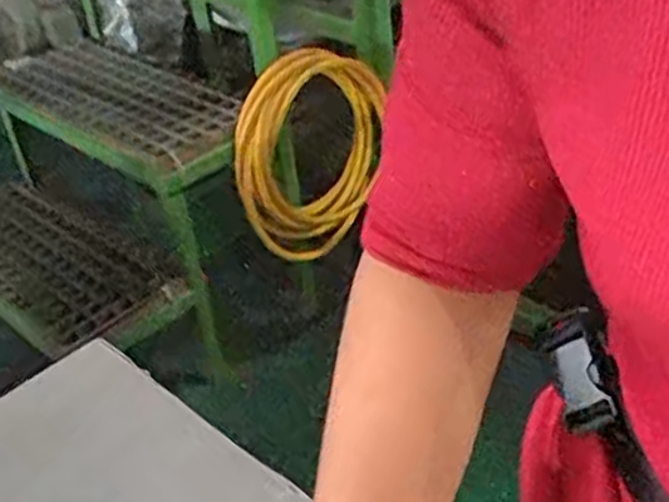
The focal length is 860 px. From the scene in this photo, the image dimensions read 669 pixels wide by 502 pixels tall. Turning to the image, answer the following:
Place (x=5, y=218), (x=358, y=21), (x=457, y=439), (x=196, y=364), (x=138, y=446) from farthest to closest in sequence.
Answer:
(x=5, y=218) > (x=358, y=21) > (x=196, y=364) > (x=138, y=446) > (x=457, y=439)

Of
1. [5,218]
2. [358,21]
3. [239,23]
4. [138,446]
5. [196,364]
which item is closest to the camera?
[138,446]

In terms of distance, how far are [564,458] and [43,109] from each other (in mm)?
2094

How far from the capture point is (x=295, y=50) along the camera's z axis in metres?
1.628

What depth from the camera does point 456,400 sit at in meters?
0.384

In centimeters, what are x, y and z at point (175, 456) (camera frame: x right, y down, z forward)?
(-14.2, 18.3, 76.6)

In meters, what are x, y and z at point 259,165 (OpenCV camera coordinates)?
(-0.138, -0.158, 1.578)

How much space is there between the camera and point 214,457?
76.4 cm

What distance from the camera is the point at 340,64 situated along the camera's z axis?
169.6 centimetres

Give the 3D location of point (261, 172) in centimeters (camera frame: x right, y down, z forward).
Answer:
(-13.3, -14.3, 157.2)

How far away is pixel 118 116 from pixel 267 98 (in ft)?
3.342

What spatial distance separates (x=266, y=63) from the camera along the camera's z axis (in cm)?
162.8

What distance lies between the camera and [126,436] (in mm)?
785

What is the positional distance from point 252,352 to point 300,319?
120 millimetres

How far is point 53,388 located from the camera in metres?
0.851

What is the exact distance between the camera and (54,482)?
74.8 centimetres

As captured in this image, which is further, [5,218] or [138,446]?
[5,218]

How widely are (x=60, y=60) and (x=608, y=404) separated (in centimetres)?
231.0

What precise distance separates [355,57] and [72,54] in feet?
3.385

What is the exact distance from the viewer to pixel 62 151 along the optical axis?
2.200 meters

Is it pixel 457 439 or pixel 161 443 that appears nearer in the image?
pixel 457 439

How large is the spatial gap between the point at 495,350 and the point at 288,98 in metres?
1.247

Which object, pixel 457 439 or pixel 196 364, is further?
pixel 196 364
